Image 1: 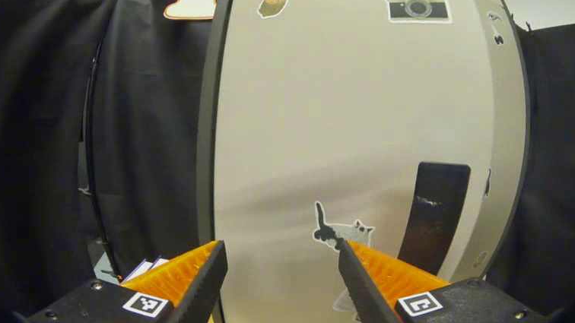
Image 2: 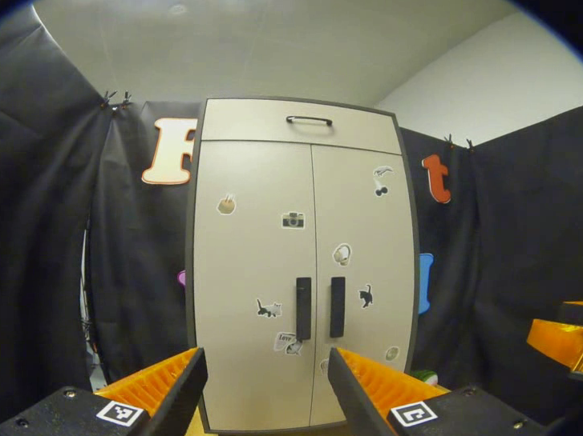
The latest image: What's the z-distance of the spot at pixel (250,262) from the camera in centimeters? 46.4 cm
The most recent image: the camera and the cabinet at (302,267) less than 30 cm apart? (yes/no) no
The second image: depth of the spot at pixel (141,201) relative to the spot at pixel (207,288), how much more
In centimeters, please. 34.5 cm
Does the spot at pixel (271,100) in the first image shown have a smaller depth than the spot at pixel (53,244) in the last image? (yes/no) yes
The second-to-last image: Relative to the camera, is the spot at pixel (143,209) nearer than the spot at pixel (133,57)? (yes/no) no
